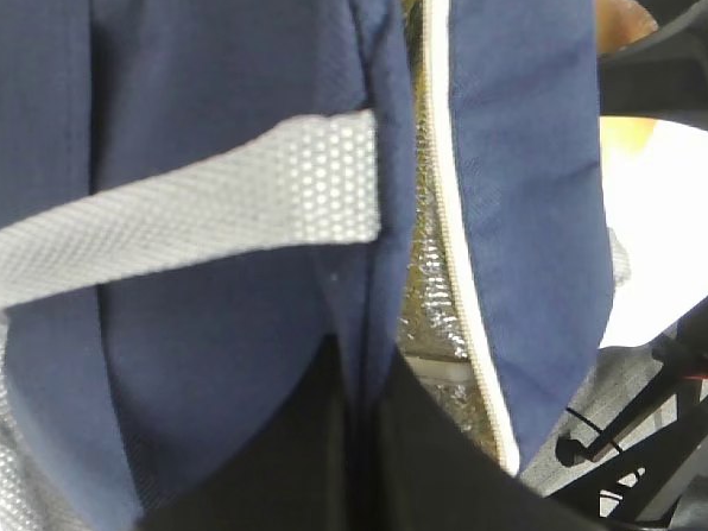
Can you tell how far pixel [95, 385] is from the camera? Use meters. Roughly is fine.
0.13 meters.
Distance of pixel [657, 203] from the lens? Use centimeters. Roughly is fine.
44 centimeters.
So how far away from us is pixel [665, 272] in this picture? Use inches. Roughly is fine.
18 inches.
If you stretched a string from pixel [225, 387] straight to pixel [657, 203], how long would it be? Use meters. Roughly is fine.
0.41 meters.
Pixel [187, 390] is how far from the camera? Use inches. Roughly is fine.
5 inches.
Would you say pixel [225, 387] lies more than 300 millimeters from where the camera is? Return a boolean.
False
